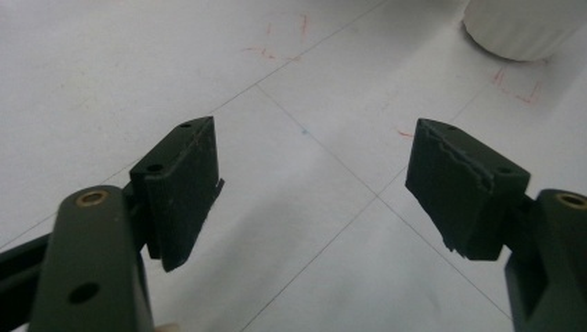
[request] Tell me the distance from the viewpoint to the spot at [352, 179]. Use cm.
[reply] 15.1 centimeters
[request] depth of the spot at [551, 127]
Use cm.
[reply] 17.0 centimeters
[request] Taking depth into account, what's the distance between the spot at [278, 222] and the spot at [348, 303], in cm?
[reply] 4.5 centimeters
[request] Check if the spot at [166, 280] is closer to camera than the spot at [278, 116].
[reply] yes
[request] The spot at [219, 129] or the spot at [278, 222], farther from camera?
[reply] the spot at [219, 129]
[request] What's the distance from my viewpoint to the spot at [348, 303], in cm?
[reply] 12.4 centimeters
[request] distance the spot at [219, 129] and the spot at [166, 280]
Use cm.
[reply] 7.7 centimeters
